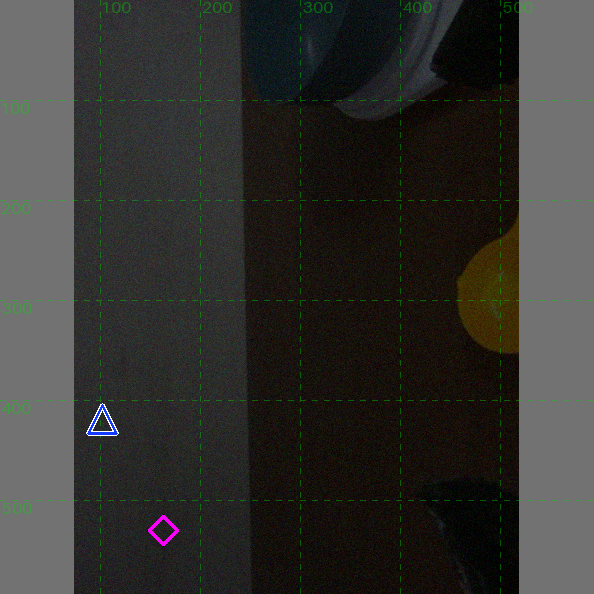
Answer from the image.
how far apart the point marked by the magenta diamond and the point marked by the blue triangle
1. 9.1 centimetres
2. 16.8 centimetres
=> 2
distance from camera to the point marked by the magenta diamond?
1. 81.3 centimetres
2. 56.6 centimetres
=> 2
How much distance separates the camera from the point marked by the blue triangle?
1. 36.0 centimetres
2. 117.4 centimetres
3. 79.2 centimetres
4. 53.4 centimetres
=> 4
